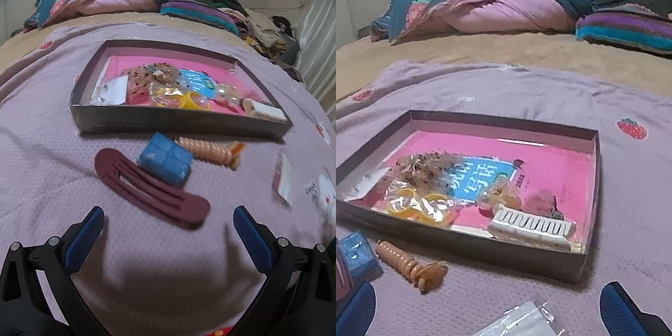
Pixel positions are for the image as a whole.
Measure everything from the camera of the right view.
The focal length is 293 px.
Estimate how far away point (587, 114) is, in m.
0.484
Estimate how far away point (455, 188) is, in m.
0.351
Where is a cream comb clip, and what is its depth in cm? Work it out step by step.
Position in the image: (533, 229)
Edges: (491, 219), (570, 237)
Apparent size = √((570 − 491)² + (237 − 219)²) = 81 px
Actual size ≈ 7.1 cm
Distance from the camera = focal length × actual size ÷ apparent size = 293 × 7.1 ÷ 81 = 25.7 cm
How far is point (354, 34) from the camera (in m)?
2.410
